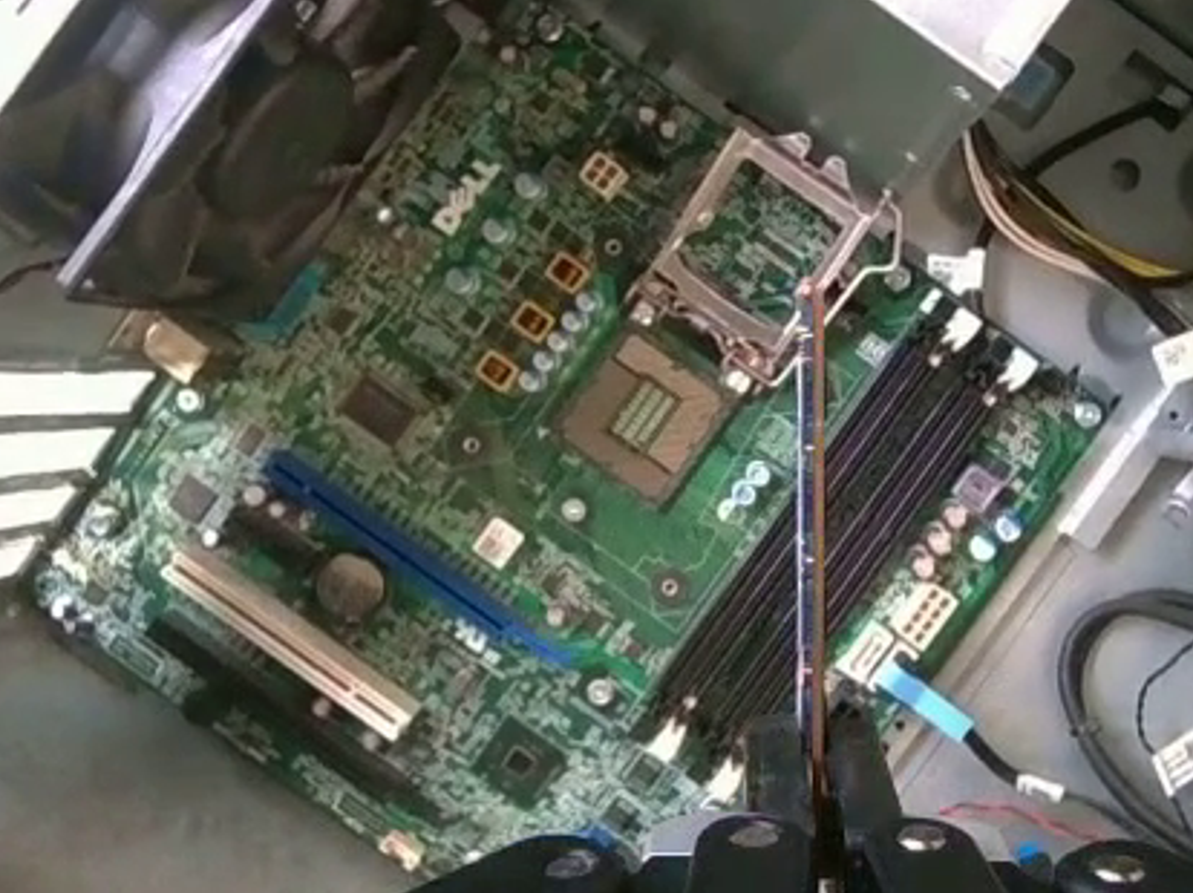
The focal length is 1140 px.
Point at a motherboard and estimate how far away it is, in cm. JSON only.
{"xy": [448, 543], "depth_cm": 35.1}
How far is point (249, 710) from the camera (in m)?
0.351
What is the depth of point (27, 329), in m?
0.268
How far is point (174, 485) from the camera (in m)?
0.351
